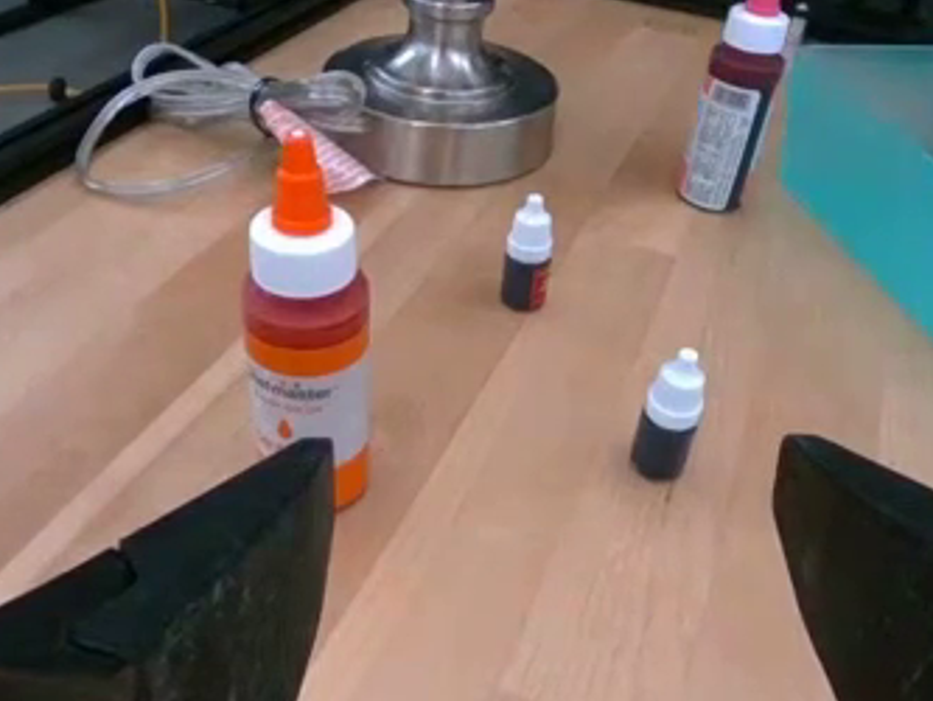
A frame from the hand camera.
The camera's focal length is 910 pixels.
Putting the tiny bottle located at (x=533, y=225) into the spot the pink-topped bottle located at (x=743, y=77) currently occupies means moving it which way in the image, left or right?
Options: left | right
right
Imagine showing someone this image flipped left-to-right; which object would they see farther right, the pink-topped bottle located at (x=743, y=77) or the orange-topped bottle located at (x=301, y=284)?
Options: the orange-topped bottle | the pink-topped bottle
the orange-topped bottle
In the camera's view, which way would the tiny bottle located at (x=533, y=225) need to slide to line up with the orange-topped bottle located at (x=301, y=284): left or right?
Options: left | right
left
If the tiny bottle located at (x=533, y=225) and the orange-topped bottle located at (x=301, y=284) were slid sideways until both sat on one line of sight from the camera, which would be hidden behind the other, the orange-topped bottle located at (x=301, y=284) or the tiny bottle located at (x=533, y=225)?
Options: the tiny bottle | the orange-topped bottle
the tiny bottle
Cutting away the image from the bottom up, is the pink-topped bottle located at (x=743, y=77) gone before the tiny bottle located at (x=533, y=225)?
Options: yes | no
no
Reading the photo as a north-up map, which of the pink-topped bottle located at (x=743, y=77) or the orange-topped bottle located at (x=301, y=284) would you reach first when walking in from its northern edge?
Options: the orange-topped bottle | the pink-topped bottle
the pink-topped bottle
